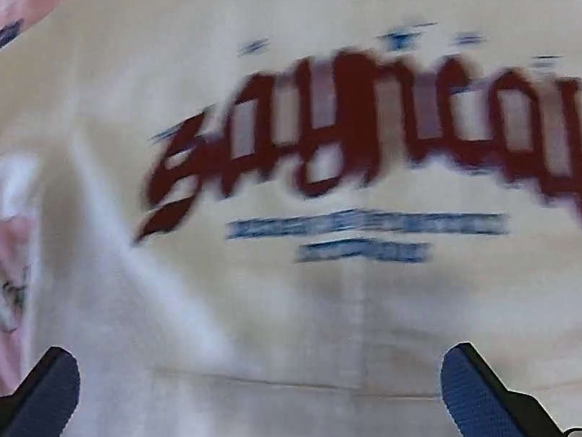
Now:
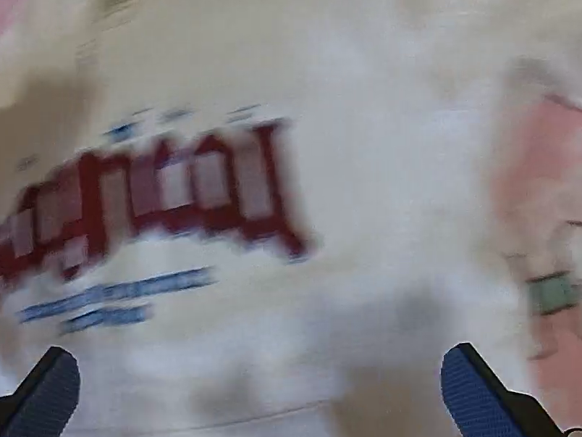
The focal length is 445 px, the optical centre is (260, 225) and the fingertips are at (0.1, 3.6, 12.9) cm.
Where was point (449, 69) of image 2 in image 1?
out of view
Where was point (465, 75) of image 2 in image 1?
out of view
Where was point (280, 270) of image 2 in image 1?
[575, 235]
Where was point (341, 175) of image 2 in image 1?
out of view
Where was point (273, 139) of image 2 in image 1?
[577, 97]
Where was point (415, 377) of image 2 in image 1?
out of view
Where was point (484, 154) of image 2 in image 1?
out of view
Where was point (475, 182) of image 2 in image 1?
out of view
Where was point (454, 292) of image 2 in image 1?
out of view
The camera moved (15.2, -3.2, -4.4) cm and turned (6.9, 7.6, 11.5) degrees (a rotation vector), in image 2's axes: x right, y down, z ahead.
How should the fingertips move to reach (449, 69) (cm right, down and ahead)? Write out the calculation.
Same point in image 1: out of view, so can't triangulate
Depth ~ 28.4 cm
Right of the camera ~ 13.4 cm
Down from the camera ~ -11.1 cm
Offset = (right, down, depth) - fingertips = (13.4, -11.1, 28.4) - (0.1, 3.6, 12.9) = (13.3, -14.7, 15.5) cm
Between the fingers? no
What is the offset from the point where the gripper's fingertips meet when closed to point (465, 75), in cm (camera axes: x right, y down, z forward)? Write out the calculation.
Same point in image 1: out of view, so can't triangulate
Depth ~ 27.9 cm
Right of the camera ~ 14.5 cm
Down from the camera ~ -10.6 cm
Offset = (right, down, depth) - fingertips = (14.5, -10.6, 27.9) - (0.1, 3.6, 12.9) = (14.4, -14.2, 15.0) cm
Between the fingers? no
